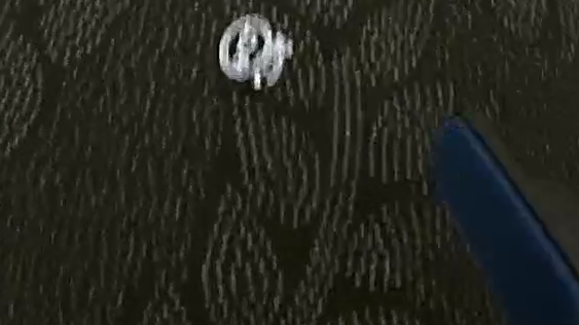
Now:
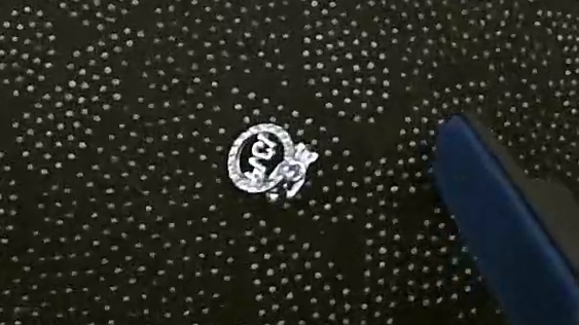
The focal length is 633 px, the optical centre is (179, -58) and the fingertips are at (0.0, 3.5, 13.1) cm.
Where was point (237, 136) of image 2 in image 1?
[227, 26]
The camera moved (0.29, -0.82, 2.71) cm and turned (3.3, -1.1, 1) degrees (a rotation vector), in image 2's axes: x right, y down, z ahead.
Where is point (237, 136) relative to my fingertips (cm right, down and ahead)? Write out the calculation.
In image 1: (227, 26)
Lens distortion: too large to triangulate
Estimated depth ≈ 11.6 cm
Right of the camera = (x - centre x) * depth / focal length = (237 - 179) * 11.6 / 633 = 1.1 cm
Down from the camera = (y - centre y) * depth / focal length = (136 - (-58)) * 11.6 / 633 = 3.6 cm
Offset = (right, down, depth) - fingertips = (1.1, 3.6, 11.6) - (0.0, 3.5, 13.1) = (1.1, 0.1, -1.5) cm
If I closed now, would that point be between the fingertips? yes
